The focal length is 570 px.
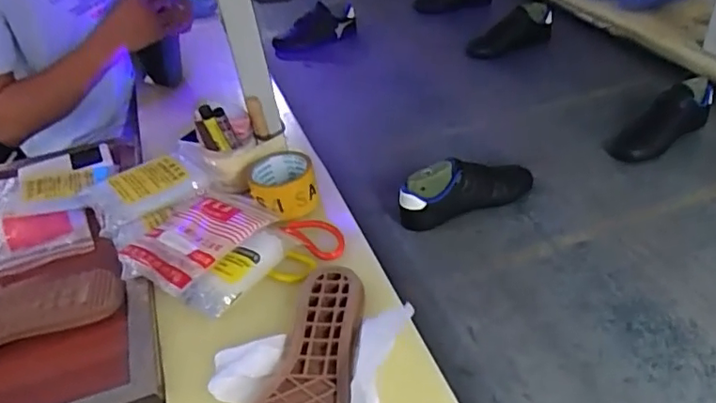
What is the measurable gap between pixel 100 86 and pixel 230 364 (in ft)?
2.450

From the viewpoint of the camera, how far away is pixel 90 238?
31.48 inches

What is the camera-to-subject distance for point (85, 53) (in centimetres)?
112.4

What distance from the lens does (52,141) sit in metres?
1.127

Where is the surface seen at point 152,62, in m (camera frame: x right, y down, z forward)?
(-0.386, -0.260, 1.155)

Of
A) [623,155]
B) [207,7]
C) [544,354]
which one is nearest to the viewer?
[544,354]

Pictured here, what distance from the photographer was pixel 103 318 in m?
0.683

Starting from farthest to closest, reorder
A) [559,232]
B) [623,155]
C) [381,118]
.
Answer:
1. [381,118]
2. [623,155]
3. [559,232]

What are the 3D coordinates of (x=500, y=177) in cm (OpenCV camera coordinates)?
(22.4, -3.7, 88.9)

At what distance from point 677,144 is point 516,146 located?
0.866ft

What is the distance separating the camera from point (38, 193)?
2.782 ft

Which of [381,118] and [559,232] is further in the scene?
[381,118]

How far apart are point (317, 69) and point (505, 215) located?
65.9 centimetres

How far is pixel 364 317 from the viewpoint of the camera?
2.060ft

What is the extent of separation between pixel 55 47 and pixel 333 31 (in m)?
0.586

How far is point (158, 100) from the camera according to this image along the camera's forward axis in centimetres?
112.7

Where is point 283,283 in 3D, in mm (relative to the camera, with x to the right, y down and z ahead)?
(-89, 101, 701)

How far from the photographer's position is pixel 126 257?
27.91 inches

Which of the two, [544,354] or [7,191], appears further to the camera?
[7,191]

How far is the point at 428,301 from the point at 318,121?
24.20 inches

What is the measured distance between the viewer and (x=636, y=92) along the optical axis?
1.024m

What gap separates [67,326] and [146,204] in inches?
7.53

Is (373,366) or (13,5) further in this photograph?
(13,5)
